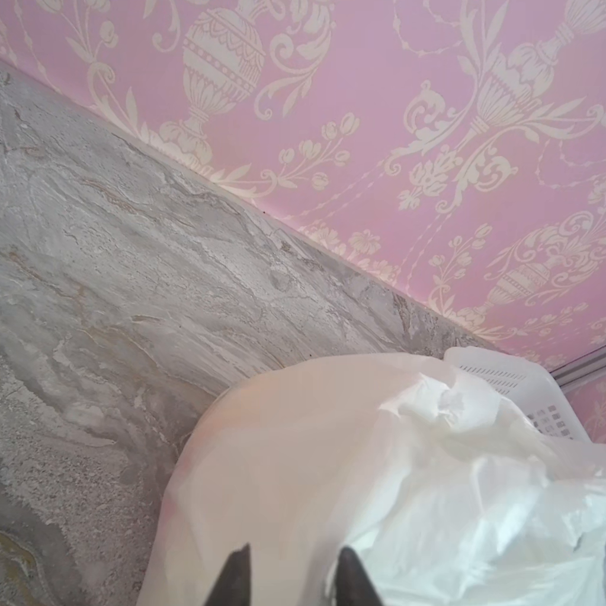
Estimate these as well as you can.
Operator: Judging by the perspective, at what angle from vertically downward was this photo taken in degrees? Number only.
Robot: 55
